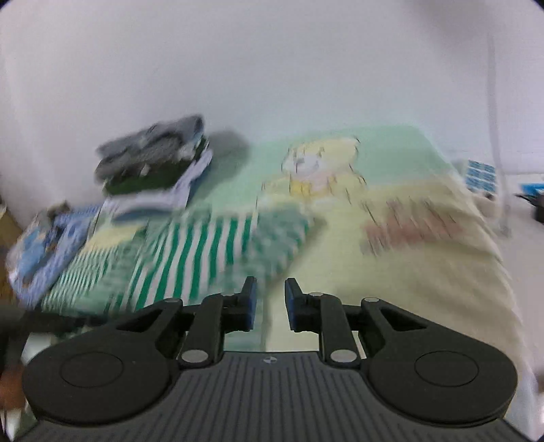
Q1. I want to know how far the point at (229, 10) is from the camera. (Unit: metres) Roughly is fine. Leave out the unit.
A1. 0.38

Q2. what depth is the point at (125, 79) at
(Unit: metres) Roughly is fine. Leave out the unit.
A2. 0.51

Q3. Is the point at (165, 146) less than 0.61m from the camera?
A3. yes

